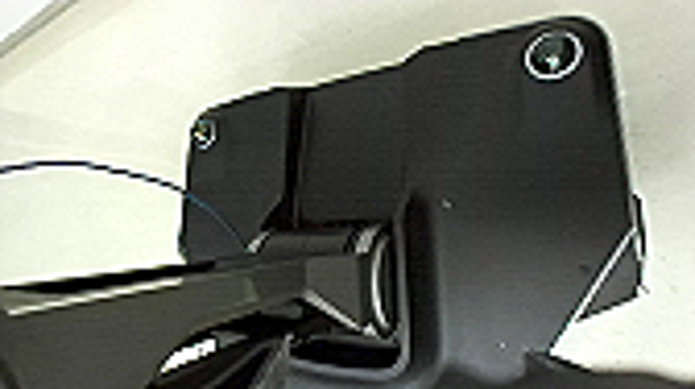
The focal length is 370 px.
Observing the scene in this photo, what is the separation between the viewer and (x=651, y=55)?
588 mm

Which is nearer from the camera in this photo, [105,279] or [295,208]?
[105,279]

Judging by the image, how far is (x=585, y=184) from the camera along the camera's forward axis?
387 millimetres

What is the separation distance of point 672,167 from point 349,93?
502 millimetres

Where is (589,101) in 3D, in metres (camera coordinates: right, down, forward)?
(0.255, -0.098, 0.393)

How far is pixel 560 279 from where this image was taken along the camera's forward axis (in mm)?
383

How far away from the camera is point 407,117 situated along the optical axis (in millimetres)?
472

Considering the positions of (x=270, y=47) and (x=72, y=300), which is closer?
(x=72, y=300)

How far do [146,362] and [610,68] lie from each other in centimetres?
48.0

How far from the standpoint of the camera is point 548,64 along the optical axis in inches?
16.08

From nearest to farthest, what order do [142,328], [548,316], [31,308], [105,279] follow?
[31,308] → [142,328] → [105,279] → [548,316]

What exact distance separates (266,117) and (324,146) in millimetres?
109

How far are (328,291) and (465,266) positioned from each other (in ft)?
0.55

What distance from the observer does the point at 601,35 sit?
395 mm

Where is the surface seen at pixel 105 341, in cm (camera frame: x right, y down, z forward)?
(-11.5, 7.0, 17.8)

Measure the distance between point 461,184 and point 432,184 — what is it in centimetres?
3.3

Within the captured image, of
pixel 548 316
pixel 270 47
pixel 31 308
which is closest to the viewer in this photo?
pixel 31 308

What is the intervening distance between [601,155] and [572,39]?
0.419 feet

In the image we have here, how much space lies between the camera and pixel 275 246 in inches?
17.12

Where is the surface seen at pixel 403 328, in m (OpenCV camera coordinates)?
(0.061, 0.147, 0.407)

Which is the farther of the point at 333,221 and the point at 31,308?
the point at 333,221

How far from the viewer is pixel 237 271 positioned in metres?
0.25

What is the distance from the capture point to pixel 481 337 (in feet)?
1.31
